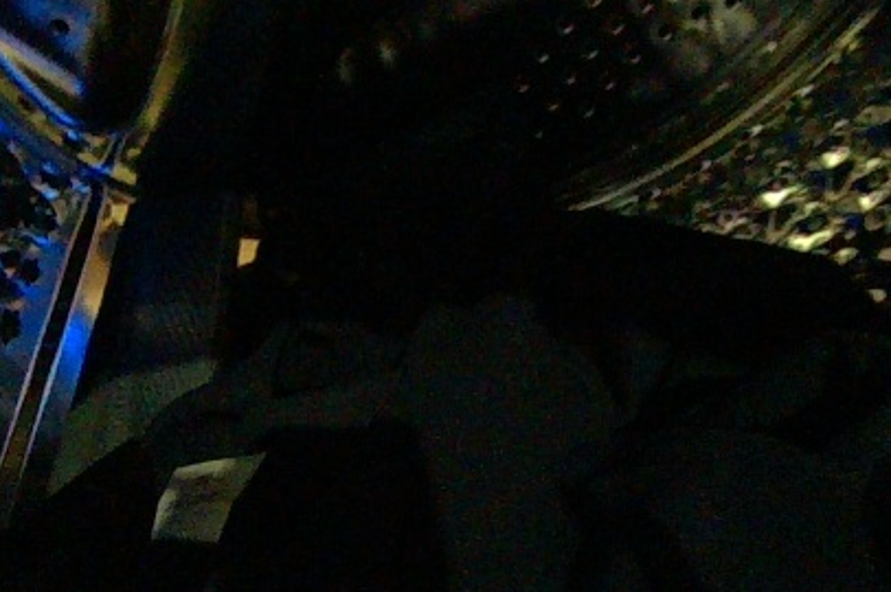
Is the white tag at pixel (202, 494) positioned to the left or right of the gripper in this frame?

Left

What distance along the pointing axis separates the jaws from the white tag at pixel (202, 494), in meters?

0.089 m

